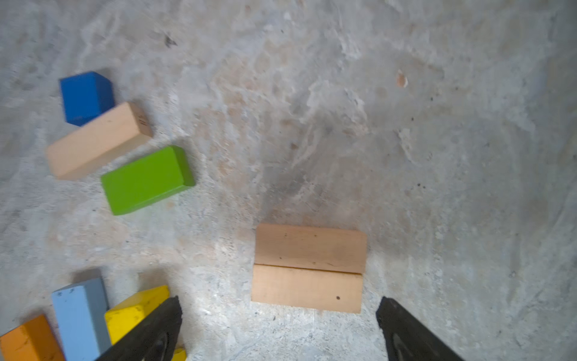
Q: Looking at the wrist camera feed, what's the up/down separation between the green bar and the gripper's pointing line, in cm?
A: Up: 3.2 cm
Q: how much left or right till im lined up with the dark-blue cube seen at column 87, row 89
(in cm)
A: Left: 13.8 cm
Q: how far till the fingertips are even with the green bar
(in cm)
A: 7.5 cm
